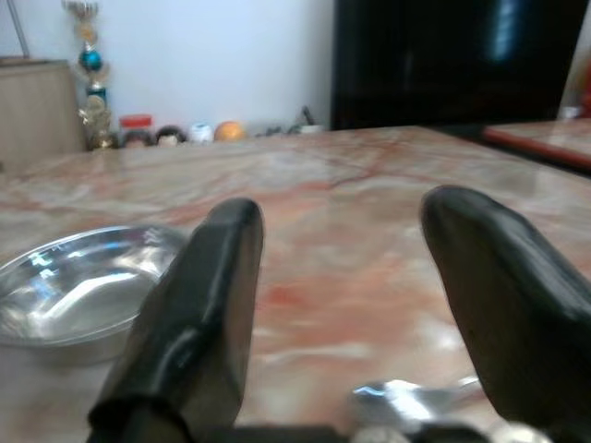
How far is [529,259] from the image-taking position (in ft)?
0.209

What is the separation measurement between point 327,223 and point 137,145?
0.943 meters

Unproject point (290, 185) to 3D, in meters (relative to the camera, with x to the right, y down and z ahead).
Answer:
(-0.009, -0.044, 0.526)

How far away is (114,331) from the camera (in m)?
0.222

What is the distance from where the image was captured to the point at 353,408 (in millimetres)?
194

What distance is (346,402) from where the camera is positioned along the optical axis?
197mm

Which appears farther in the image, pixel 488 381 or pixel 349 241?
pixel 349 241

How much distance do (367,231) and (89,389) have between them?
0.275 metres

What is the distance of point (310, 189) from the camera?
51.1 cm

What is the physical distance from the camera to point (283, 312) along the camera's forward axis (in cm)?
26.9

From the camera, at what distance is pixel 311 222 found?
0.408 m

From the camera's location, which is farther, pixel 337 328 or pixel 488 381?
pixel 337 328

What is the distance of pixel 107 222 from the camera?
419mm

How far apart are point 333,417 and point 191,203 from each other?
344mm

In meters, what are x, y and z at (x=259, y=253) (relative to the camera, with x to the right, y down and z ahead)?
(-0.009, 0.009, 0.091)

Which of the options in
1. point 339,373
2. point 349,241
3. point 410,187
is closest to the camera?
point 339,373

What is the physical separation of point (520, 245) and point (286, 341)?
0.198 m

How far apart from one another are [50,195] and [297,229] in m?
0.368

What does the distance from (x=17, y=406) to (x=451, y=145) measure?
2.652 feet

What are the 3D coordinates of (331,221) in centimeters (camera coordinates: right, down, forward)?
(3.9, 0.5, 41.0)

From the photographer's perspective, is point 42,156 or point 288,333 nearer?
point 288,333

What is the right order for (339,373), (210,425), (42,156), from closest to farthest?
1. (210,425)
2. (339,373)
3. (42,156)

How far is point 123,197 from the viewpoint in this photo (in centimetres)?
49.6
